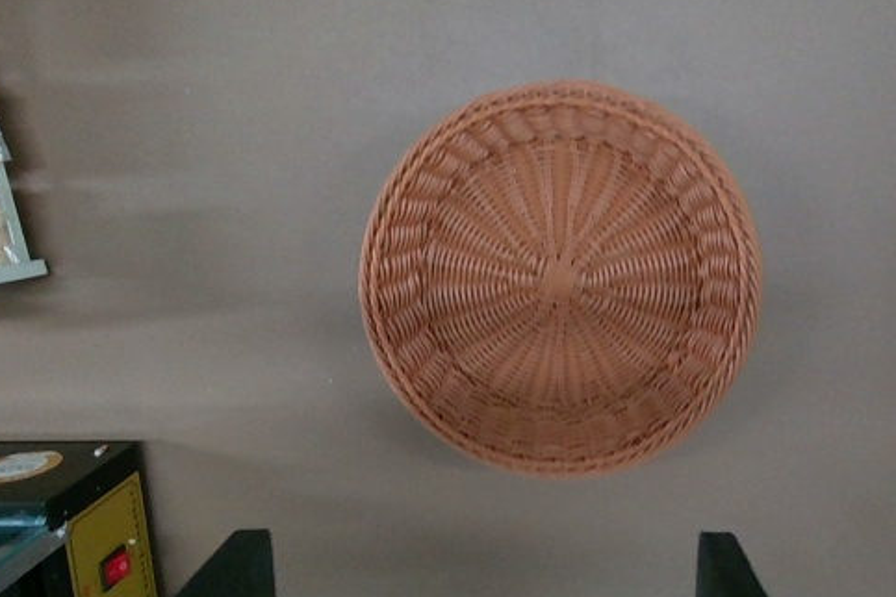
Operator: In the wrist camera image, what side-to-side and up-down translation aligns the tool tip with the basket at pixel (563, 275)? Reply in plain English.
Robot: Go 2.9 centimetres to the right and 1.3 centimetres up.
Operator: how far ahead of the gripper tips is the basket at pixel (563, 275) along its axis
Reply in plain English.
Robot: Something like 41.4 centimetres.
